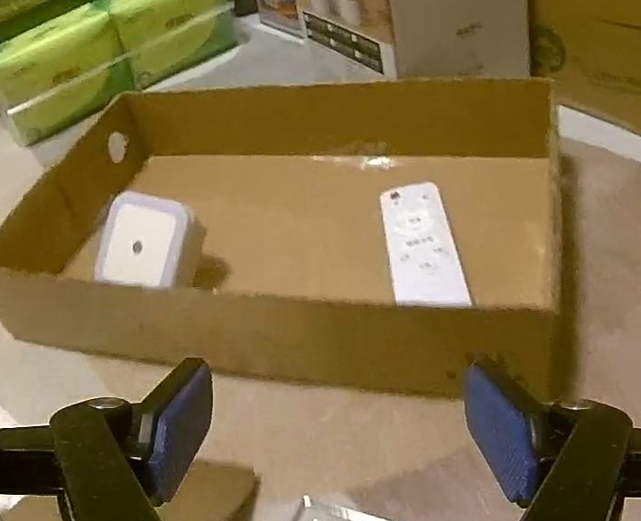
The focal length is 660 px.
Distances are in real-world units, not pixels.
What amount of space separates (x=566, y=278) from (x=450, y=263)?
0.228ft

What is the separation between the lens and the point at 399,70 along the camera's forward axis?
0.437 meters

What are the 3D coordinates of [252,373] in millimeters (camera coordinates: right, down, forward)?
(-35, 59, 348)

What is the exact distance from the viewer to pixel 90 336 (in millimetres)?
370

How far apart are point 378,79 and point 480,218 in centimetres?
12.4

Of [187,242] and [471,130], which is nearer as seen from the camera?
[187,242]

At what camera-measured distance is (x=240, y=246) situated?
438mm

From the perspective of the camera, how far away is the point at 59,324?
0.372m

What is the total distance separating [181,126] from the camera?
20.30 inches

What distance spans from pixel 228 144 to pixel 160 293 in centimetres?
22.0

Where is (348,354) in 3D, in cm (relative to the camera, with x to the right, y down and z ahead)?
(1.3, 4.4, 31.4)

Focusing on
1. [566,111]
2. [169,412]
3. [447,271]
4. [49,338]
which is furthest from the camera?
[566,111]

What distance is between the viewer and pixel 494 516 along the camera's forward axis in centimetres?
27.1

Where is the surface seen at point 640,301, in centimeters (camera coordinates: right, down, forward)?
(17.5, 2.5, 34.1)

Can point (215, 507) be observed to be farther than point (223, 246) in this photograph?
No

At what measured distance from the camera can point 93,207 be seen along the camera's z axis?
1.577 feet

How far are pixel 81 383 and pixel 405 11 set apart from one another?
30.6 centimetres

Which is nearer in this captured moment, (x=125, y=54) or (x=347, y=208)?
(x=347, y=208)

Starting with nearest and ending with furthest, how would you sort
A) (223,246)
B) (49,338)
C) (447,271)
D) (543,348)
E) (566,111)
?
(543,348) → (447,271) → (49,338) → (223,246) → (566,111)

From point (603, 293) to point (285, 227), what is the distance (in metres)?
0.207

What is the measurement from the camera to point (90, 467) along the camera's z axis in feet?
0.258

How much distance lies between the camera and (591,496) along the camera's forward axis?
0.232 ft

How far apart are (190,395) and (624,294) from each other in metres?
0.300
